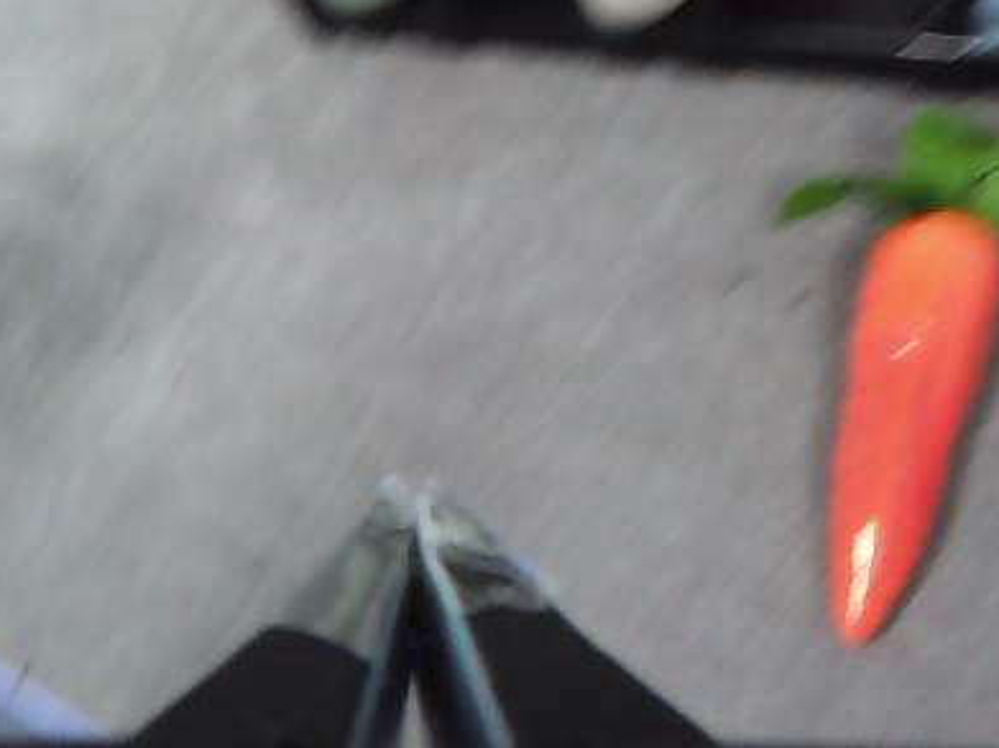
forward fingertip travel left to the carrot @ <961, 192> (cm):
25.8
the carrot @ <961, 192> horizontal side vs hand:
right
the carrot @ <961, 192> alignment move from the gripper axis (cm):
right by 18.3 and down by 3.5
